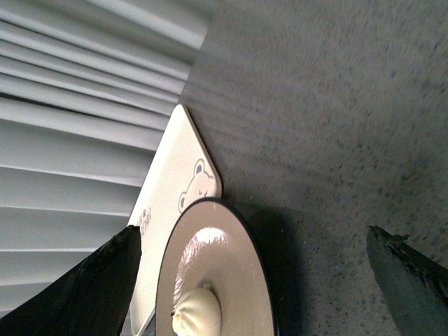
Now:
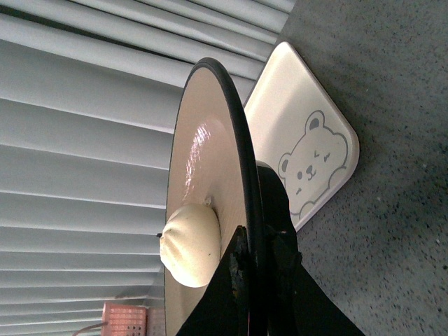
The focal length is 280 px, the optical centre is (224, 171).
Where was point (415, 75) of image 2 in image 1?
[246, 139]
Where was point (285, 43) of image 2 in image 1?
[181, 105]
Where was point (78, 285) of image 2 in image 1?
out of view
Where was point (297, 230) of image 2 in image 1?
hidden
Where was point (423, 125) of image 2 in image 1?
[250, 171]
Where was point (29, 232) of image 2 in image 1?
out of view
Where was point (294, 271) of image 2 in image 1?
on the gripper
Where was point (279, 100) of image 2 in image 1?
[178, 149]
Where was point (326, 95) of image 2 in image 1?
[203, 148]
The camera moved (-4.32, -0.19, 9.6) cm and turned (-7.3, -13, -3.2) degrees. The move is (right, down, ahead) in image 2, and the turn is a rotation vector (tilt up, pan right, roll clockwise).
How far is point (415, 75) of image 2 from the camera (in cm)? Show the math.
In image 1: (246, 139)
Lens distortion: small
Without the rotation = (246, 139) rotated by (7.3, 13, 3.2) degrees = (317, 103)
Disparity in x = 317 − 415 = -98 px
Pixels from centre = 317 − 224 = 93 px
Depth = (focal length × move right − pixels from centre × move ahead) ÷ disparity = (280 × (-4.32) − 93 × 9.6) ÷ (-98) = (-1209.6 − 892.8) ÷ (-98) = -2102.4 ÷ (-98) = 21.5 cm
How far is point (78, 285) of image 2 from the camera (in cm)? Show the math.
In image 1: out of view, so can't triangulate
Depth by eye ≈ 106.2 cm
